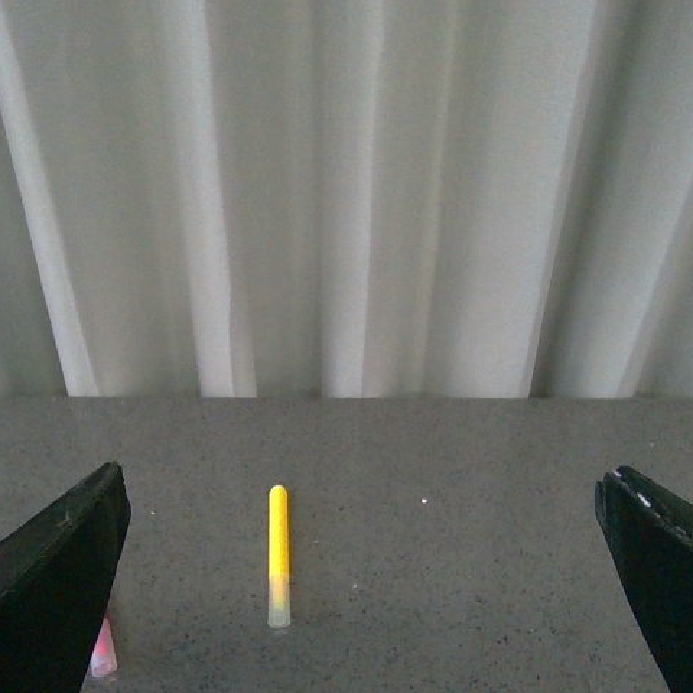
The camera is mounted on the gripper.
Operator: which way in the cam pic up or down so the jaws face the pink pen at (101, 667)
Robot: down
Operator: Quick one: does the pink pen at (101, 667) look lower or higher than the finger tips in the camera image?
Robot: lower
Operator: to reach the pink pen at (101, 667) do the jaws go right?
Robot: no
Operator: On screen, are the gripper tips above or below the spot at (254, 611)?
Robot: above
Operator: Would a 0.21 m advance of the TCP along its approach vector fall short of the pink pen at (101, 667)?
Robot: no
